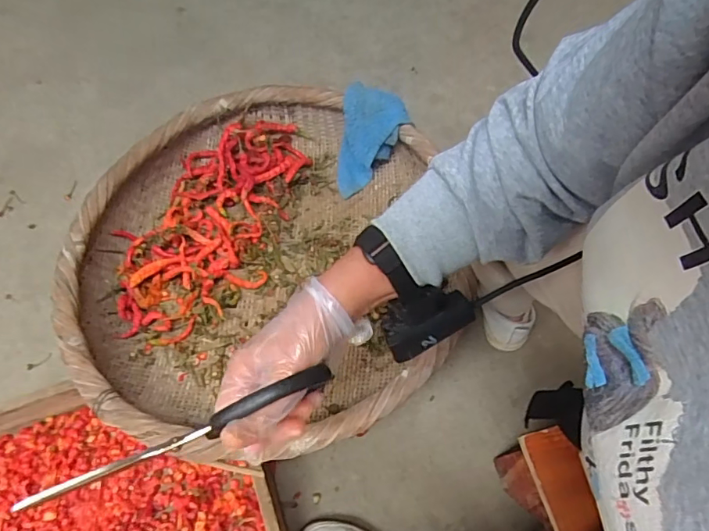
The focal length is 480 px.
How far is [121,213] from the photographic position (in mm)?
696

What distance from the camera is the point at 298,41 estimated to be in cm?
103.8

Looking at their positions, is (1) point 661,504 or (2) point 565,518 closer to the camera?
(1) point 661,504

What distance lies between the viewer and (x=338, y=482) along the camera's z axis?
26.60 inches

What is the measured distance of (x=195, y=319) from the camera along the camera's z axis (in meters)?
0.65

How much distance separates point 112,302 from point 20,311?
10.26 inches

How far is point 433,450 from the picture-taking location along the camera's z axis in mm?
702

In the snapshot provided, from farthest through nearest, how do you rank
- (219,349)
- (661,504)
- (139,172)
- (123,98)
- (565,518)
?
(123,98) > (139,172) > (219,349) > (565,518) > (661,504)

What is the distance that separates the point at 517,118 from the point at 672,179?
5.36 inches

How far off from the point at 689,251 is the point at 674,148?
5.1cm

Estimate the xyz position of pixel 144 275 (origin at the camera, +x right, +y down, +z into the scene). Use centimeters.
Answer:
(-28.8, 1.3, 65.7)

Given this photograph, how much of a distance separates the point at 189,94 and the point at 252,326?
66.8 centimetres

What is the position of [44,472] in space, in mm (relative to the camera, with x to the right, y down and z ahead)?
(-402, 269, 624)

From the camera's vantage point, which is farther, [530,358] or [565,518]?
[530,358]

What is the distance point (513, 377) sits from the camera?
75.0cm

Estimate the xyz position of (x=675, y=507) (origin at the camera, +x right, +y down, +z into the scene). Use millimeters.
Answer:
(126, 95, 187)

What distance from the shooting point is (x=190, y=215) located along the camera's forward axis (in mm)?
726

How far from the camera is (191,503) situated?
2.010 ft

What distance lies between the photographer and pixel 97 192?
0.65 meters

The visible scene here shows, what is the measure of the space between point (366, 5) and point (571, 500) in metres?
1.10

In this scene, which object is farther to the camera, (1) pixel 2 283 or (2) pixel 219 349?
(1) pixel 2 283

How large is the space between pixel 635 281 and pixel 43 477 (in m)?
0.71

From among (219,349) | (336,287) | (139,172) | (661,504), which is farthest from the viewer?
(139,172)
